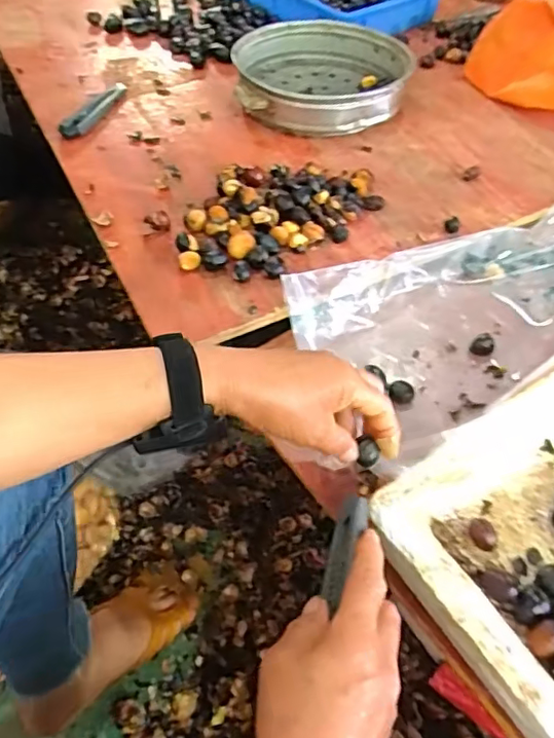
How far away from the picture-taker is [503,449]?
0.471m

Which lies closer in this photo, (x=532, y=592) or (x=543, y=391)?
(x=532, y=592)

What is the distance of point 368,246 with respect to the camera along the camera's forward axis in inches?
24.36

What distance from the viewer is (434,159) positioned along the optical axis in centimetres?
72.9

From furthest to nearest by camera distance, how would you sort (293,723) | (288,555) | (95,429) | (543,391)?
(288,555) → (543,391) → (95,429) → (293,723)

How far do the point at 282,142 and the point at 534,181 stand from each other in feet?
1.058

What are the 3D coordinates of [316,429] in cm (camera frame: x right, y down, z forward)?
(2.6, 4.0, 38.8)

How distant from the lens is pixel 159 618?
726 millimetres

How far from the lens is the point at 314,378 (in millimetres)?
390

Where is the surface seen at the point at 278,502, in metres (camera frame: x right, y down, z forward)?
(0.001, 0.189, 0.831)

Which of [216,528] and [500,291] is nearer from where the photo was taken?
[500,291]

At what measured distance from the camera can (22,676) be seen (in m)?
0.570

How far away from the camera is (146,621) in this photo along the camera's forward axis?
707 millimetres

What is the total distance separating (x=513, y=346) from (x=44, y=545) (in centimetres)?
45.7

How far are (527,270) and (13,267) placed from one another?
0.881 m

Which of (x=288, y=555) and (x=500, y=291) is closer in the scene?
(x=500, y=291)

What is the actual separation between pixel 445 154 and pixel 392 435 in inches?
18.38

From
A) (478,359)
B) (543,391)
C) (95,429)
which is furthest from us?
(478,359)

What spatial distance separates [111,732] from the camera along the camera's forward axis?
0.692m

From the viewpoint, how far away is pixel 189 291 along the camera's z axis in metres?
0.569

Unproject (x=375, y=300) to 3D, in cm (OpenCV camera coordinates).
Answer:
(10.1, -7.1, 59.3)

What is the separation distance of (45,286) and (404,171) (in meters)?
0.657

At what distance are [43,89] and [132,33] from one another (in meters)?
0.226
